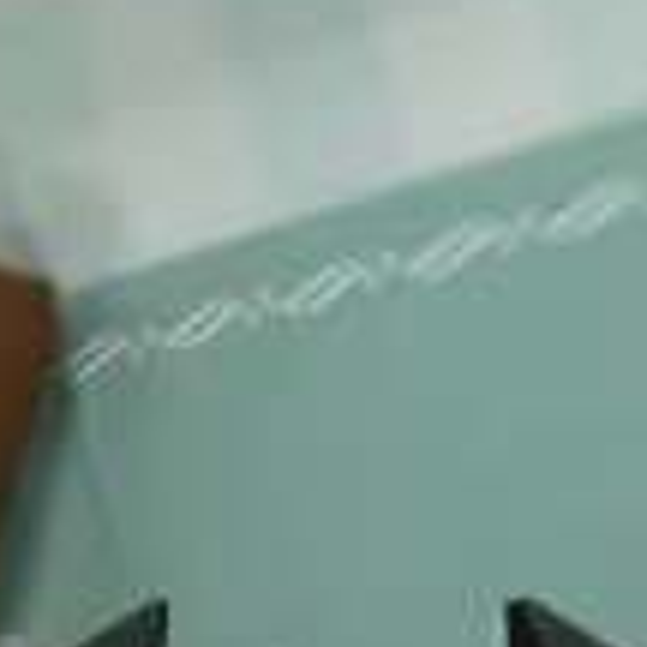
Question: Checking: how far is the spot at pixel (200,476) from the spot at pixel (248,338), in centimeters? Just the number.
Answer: 4.1

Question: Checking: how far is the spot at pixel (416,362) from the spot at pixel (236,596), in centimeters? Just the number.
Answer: 8.2

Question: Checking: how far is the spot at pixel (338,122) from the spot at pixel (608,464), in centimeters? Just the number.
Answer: 10.9

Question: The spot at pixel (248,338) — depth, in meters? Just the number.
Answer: 0.364

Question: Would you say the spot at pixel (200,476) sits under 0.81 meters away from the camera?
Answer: yes

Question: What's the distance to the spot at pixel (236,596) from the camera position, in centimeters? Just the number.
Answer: 36.9

